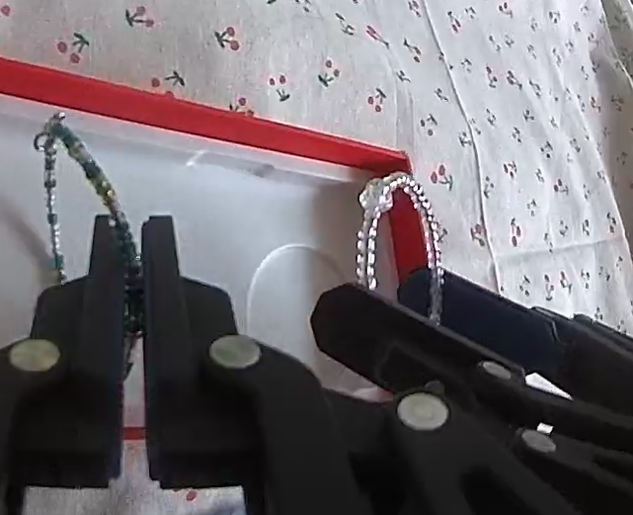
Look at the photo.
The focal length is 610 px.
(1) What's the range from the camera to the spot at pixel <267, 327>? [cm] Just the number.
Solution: 19.1
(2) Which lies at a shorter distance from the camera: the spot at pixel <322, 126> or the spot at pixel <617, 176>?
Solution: spot at pixel <322, 126>
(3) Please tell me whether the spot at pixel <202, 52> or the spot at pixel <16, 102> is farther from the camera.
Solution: spot at pixel <202, 52>
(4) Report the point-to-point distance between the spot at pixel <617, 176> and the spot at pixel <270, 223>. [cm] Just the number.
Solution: 44.1
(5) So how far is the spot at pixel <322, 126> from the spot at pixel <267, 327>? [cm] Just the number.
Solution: 11.8
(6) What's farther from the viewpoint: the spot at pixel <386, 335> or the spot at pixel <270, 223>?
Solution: spot at pixel <270, 223>
